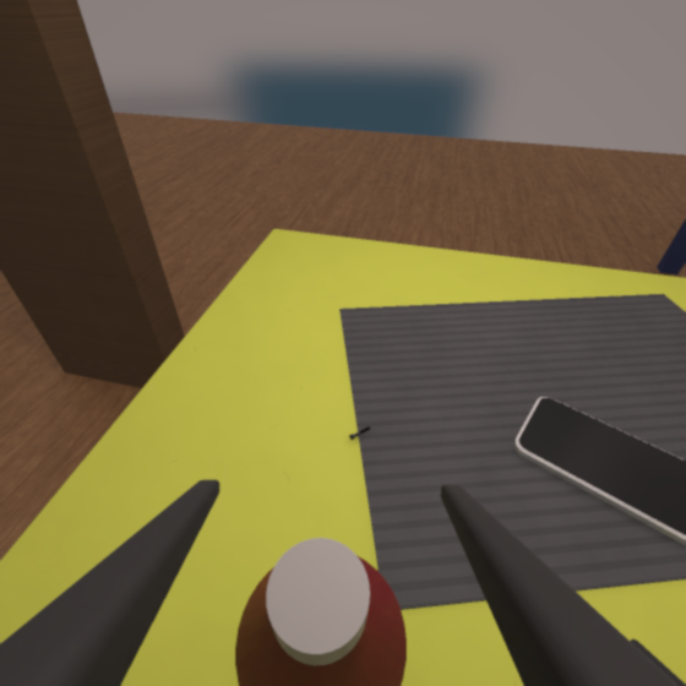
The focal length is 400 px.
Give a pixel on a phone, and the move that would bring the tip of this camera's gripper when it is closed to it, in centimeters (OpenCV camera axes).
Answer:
(608, 464), offset (21.0, 5.1, 19.4)

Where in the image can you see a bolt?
(359,433)

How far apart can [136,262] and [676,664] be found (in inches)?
50.56

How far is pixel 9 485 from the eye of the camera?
1.216 meters

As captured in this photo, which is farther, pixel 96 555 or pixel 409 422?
pixel 409 422

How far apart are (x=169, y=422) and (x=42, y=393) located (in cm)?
149.4

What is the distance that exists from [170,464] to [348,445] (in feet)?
0.467

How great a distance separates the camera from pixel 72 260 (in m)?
1.168

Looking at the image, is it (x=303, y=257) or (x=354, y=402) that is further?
(x=303, y=257)

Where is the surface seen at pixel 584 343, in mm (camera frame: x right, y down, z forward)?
(261, 1, 436)

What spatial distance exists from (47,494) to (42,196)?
33.33 inches

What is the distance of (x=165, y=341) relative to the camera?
1.360 metres

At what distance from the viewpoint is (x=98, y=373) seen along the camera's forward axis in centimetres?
151.4

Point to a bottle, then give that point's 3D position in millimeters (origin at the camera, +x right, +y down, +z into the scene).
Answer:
(321, 622), at (-6, 77, 112)

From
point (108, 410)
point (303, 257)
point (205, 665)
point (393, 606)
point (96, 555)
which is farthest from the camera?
point (108, 410)

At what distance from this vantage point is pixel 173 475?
31.3 centimetres

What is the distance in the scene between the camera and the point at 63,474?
4.088 ft

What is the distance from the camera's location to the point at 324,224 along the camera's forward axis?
2.599 meters

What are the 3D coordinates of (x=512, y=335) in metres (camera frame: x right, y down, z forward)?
(0.187, -0.009, 0.446)

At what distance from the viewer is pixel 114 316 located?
1286 millimetres
